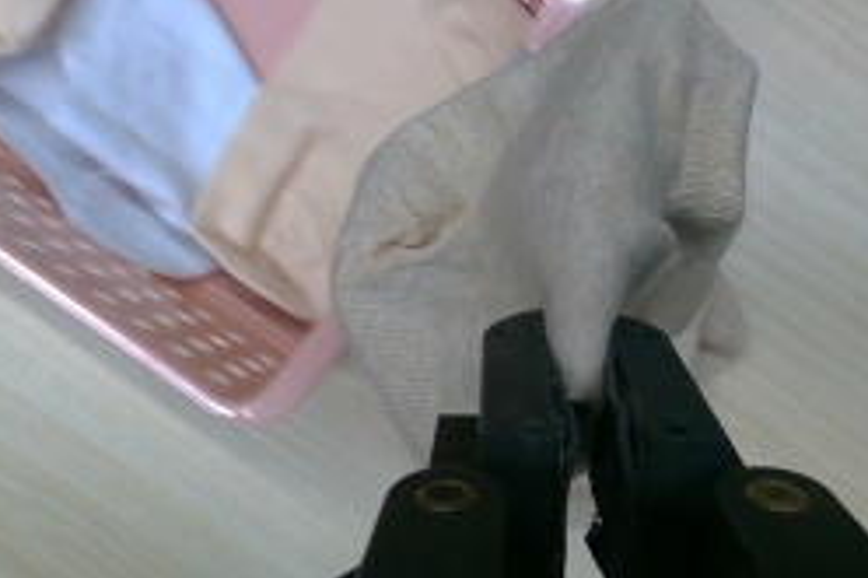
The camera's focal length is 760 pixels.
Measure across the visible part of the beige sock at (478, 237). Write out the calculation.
Real size ≈ 8.6 cm
Edges: (335, 284), (745, 151)
Apparent size = sqrt((745 - 335)^2 + (284 - 151)^2) = 431 px
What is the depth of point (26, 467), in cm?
32.2
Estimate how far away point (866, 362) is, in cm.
32.0
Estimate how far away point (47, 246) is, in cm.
25.5
